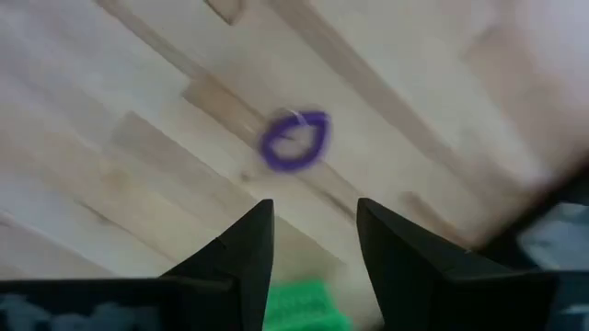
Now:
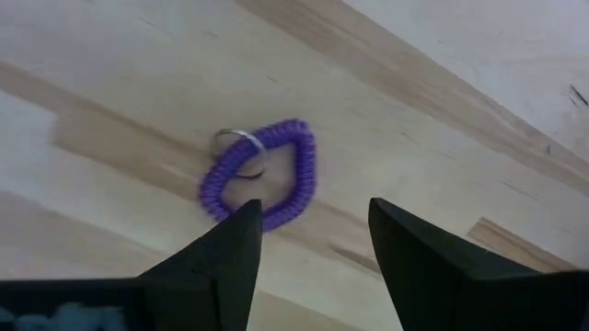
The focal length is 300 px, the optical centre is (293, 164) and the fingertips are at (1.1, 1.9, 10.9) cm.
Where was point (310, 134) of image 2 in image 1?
[330, 122]
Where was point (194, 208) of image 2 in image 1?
[253, 153]
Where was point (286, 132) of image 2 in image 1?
[317, 118]
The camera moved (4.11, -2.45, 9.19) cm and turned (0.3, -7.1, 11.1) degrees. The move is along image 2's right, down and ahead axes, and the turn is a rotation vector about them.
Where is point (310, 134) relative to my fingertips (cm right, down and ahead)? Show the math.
In image 1: (330, 122)
Lens distortion: small
With the camera's turn undone = (330, 122) rotated by (-0.3, 7.1, -11.1) degrees = (359, 113)
Disparity in x = 359 - 310 = 49 px
Pixels from centre = 359 - 293 = 66 px
Depth = (focal length × move right - pixels from centre × move ahead) / disparity = (300 × 4.11 - 66 × 9.19) / 49 = (1233 - 606.54) / 49 = 626.46 / 49 = 12.8 cm
Right of the camera = (x - centre x) × depth / focal length = (310 - 293) × 12.8 / 300 = 0.7 cm
Down from the camera = (y - centre y) × depth / focal length = (134 - 164) × 12.8 / 300 = -1.3 cm
Offset = (right, down, depth) - fingertips = (0.7, -1.3, 12.8) - (1.1, 1.9, 10.9) = (-0.4, -3.2, 1.9) cm
If I closed now, would that point be between the fingertips? no
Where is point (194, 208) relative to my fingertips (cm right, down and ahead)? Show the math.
In image 1: (253, 153)
Lens distortion: small
With the camera's turn undone = (253, 153) rotated by (-0.3, 7.1, -11.1) degrees = (289, 159)
Disparity in x = 289 - 194 = 95 px
Pixels from centre = 289 - 293 = -4 px
Depth = (focal length × move right - pixels from centre × move ahead) / disparity = (300 × 4.11 - (-4) × 9.19) / 95 = (1233 - (-36.76)) / 95 = 1269.76 / 95 = 13.4 cm
Right of the camera = (x - centre x) × depth / focal length = (194 - 293) × 13.4 / 300 = -4.4 cm
Down from the camera = (y - centre y) × depth / focal length = (208 - 164) × 13.4 / 300 = 2.0 cm
Offset = (right, down, depth) - fingertips = (-4.4, 2.0, 13.4) - (1.1, 1.9, 10.9) = (-5.5, 0.1, 2.5) cm
If I closed now, would that point be between the fingertips? no
